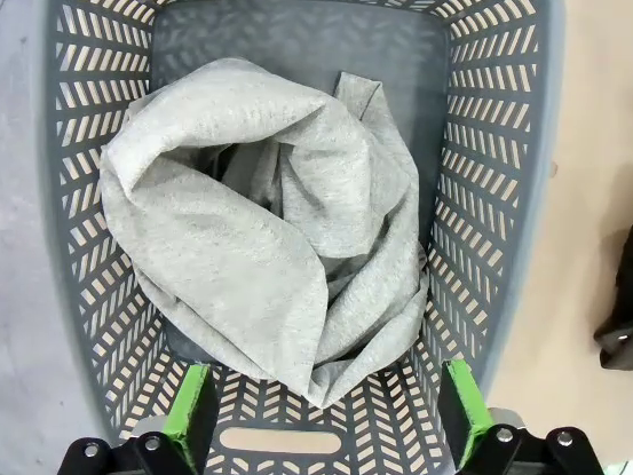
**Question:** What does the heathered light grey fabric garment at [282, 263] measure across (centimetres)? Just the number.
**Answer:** 18.3

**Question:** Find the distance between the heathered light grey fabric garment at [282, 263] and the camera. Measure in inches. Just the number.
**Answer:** 8.8

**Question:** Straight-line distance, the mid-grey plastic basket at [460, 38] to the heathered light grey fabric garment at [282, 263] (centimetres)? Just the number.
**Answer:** 17.8

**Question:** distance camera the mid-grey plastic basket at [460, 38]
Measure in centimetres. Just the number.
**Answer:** 22.9

